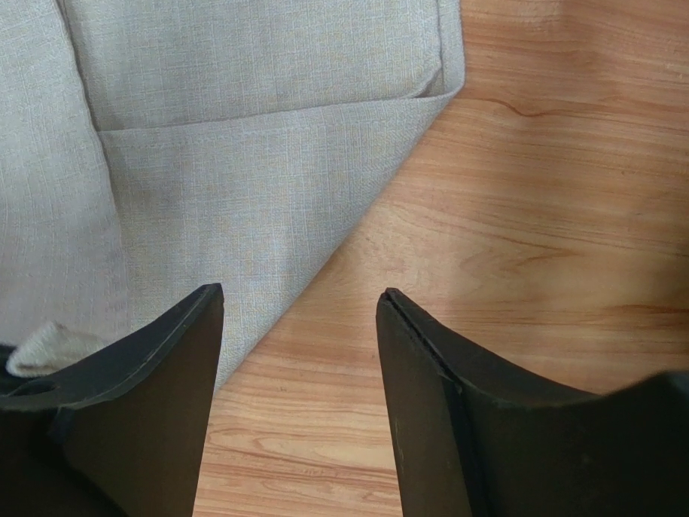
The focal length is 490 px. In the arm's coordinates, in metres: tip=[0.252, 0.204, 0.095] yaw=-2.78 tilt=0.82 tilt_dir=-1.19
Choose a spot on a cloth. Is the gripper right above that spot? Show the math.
Cloth: pixel (116, 139)
Where the gripper would land: (303, 273)
Gap right in the picture ≈ -0.086 m
Gap up in the picture ≈ 0.063 m
Picture right, in the arm's axes = (cos(yaw), sin(yaw)) = (cos(-2.78), sin(-2.78)) = (-0.935, -0.354)
Picture up, in the arm's axes = (-sin(yaw), cos(yaw)) = (0.354, -0.935)
Move = gap right × picture right + gap up × picture up = -0.086 × (-0.935, -0.354) + 0.063 × (0.354, -0.935) = (0.103, -0.028) m
New position = tip + move = (0.252, 0.204) + (0.103, -0.028) = (0.355, 0.176) m
Length of the move = √(0.103² + (-0.028)²) = 0.107 m
Lined up (within 0.02 m)? 0.107 ≥ 0.02, so no
